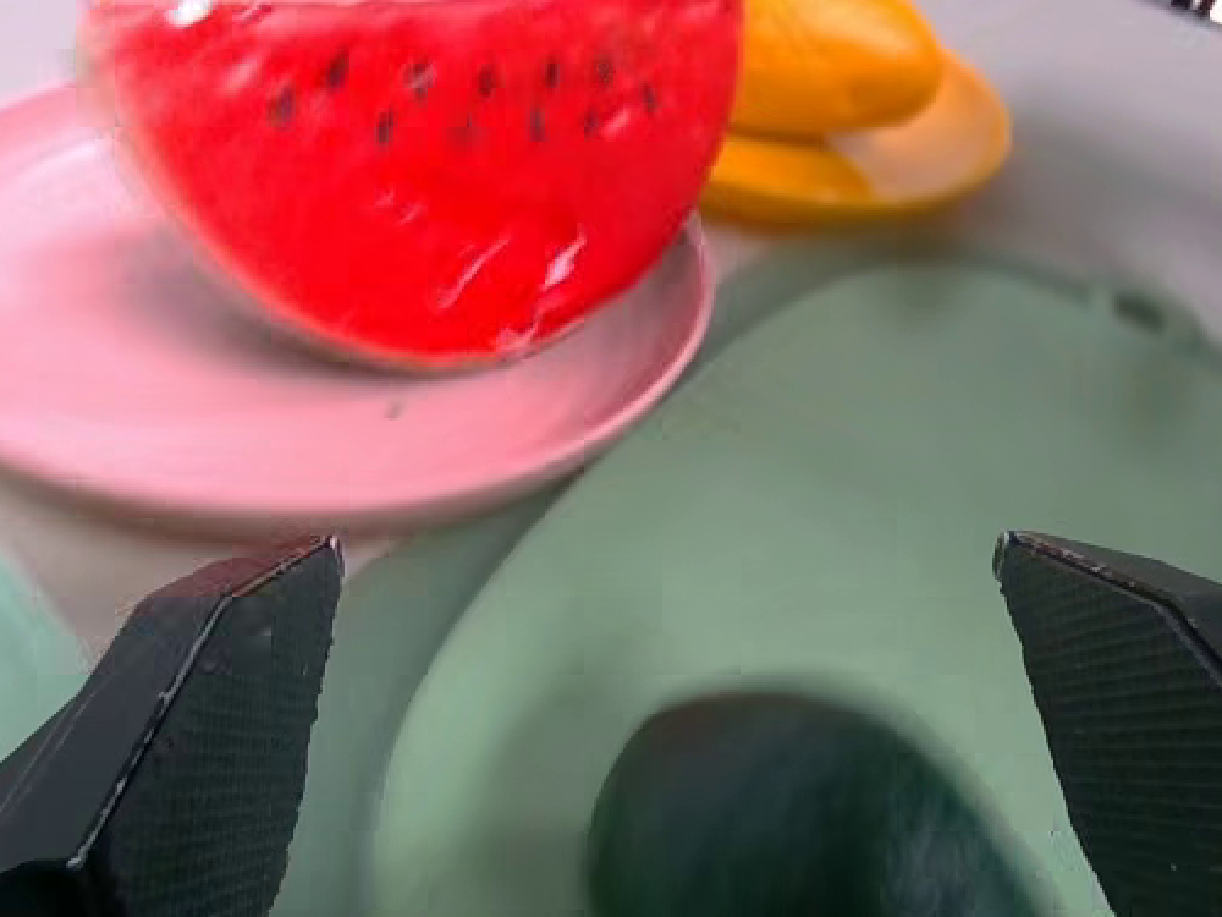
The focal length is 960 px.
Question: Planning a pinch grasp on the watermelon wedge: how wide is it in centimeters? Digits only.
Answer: 7.8

